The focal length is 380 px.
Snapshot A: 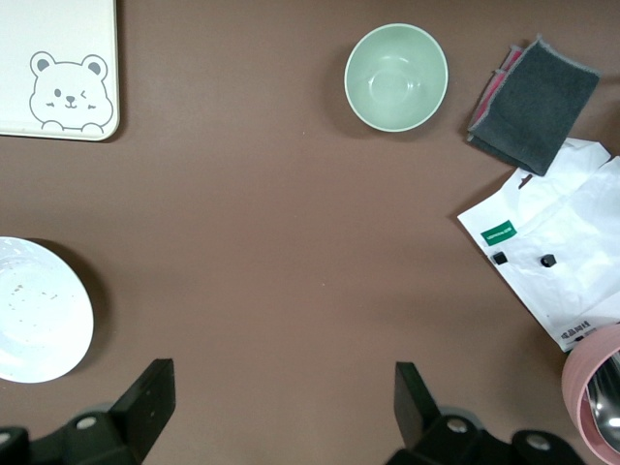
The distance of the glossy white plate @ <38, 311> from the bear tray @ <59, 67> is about 35.8 cm.
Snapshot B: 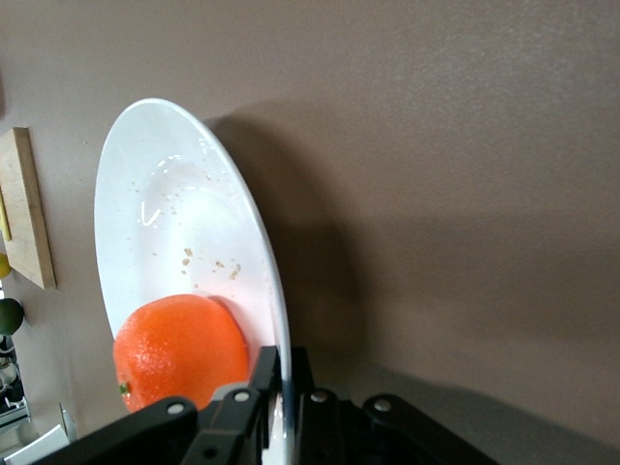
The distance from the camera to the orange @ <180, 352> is 18.1 cm.
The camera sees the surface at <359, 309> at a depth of 15.8 cm.
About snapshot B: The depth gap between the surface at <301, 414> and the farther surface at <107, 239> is 16.1 cm.
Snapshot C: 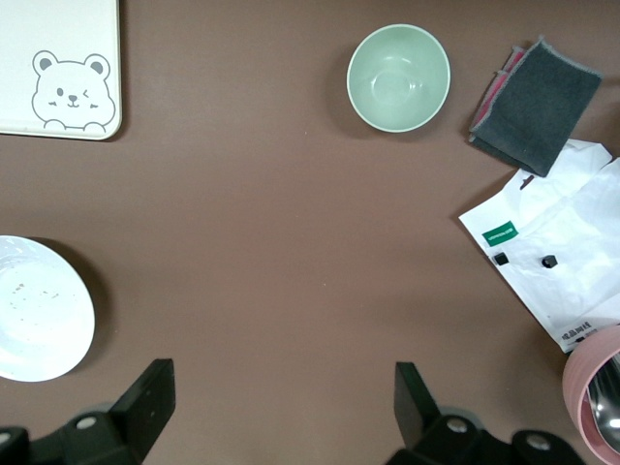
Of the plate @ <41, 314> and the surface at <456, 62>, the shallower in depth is the surface at <456, 62>.
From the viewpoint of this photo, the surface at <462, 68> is 48.5 cm away.
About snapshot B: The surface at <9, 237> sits 70.5 cm from the camera.
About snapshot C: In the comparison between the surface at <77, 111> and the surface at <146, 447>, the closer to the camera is the surface at <146, 447>.
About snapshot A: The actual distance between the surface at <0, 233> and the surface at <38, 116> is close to 18.7 cm.
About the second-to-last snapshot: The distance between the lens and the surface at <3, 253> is 86.6 cm.
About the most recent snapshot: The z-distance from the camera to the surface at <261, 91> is 50.0 cm.
